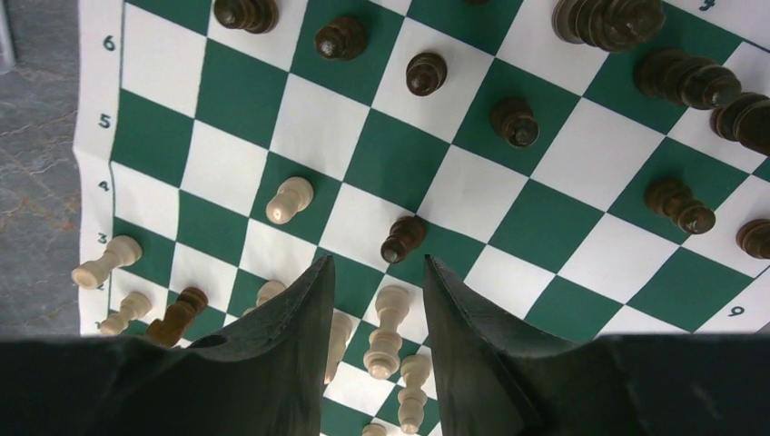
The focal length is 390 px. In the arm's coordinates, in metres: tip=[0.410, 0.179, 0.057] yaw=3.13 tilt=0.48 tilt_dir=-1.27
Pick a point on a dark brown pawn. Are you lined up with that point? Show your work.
Dark brown pawn: at (408, 229)
Where the gripper would land: (384, 244)
Error right in the image ≈ 0.009 m
Error up in the image ≈ 0.000 m
Image right, in the arm's axes = (cos(yaw), sin(yaw)) = (cos(3.13), sin(3.13)) = (-1.000, 0.012)
Image up, in the arm's axes = (-sin(yaw), cos(yaw)) = (-0.012, -1.000)
Move = error right * image right + error up * image up = 0.009 * (-1.000, 0.012) + 0.000 * (-0.012, -1.000) = (-0.009, 0.000) m
Target = tip + move = (0.410, 0.179) + (-0.009, 0.000) = (0.401, 0.179) m
Distance to move = sqrt((-0.009)^2 + 0.000^2) = 0.009 m
Lined up (within 0.02 m)? 0.009 < 0.02, so yes
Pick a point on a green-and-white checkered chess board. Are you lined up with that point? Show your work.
Green-and-white checkered chess board: at (220, 111)
Where the gripper would land: (384, 244)
Error right in the image ≈ -0.078 m
Error up in the image ≈ 0.049 m
Image right, in the arm's axes = (cos(yaw), sin(yaw)) = (cos(3.13), sin(3.13)) = (-1.000, 0.012)
Image up, in the arm's axes = (-sin(yaw), cos(yaw)) = (-0.012, -1.000)
Move = error right * image right + error up * image up = -0.078 * (-1.000, 0.012) + 0.049 * (-0.012, -1.000) = (0.077, -0.050) m
Target = tip + move = (0.410, 0.179) + (0.077, -0.050) = (0.487, 0.129) m
Distance to move = sqrt(0.077^2 + (-0.050)^2) = 0.092 m
Lined up (within 0.02 m)? 0.092 >= 0.02, so no
